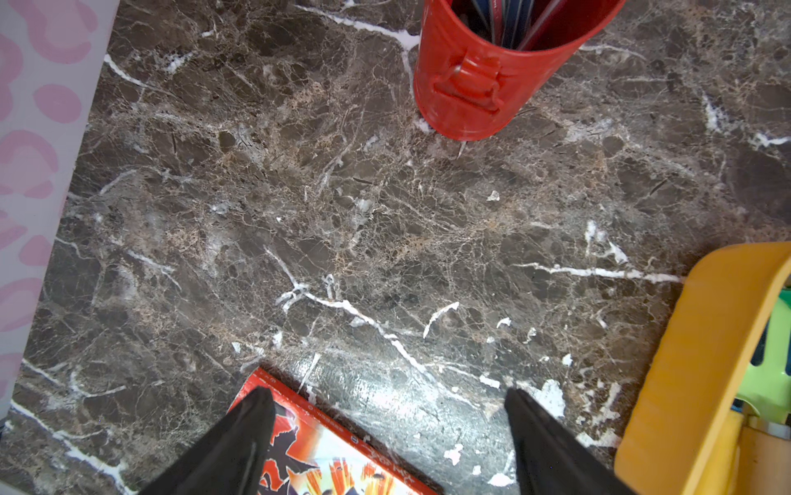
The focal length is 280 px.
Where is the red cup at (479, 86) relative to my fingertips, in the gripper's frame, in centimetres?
right: 4.7, then up: 9.3, then forward: 10.0

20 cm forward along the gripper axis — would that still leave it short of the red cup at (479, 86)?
No

